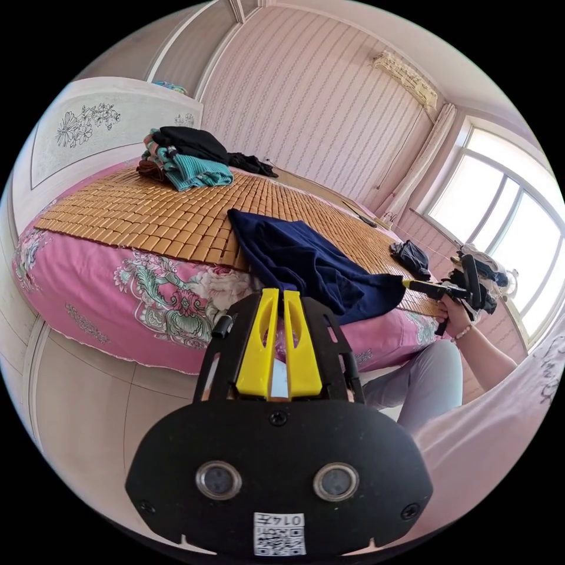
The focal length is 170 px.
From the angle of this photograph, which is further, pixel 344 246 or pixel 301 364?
pixel 344 246

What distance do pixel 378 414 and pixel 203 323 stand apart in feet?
0.718

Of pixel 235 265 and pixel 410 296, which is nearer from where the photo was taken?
pixel 235 265

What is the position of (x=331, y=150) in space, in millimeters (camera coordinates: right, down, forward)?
(548, -1631, 1514)

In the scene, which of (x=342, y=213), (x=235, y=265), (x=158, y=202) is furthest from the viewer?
(x=342, y=213)

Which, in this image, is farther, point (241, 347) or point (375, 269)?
point (375, 269)

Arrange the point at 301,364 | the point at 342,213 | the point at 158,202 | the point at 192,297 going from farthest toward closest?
the point at 342,213
the point at 158,202
the point at 192,297
the point at 301,364

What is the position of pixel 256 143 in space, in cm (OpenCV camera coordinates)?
(-31.3, -161.9, 141.6)

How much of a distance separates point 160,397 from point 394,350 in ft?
2.604

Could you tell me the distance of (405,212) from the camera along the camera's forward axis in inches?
72.68

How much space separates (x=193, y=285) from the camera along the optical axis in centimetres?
21.6

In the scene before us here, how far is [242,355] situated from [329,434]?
0.050 m

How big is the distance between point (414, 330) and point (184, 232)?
620mm

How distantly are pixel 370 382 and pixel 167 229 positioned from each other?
92.7 centimetres

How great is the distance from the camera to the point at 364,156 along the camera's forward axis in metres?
1.549

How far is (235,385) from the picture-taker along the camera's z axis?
0.062 m

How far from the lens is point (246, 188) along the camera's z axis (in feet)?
1.964

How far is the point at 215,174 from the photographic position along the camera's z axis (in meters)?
0.466

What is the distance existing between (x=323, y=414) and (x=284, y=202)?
0.725 metres

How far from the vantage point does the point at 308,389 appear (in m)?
0.061

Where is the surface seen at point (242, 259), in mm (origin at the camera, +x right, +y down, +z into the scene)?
(-74, -50, 280)

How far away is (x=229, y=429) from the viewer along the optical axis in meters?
0.041

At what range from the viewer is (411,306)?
437mm
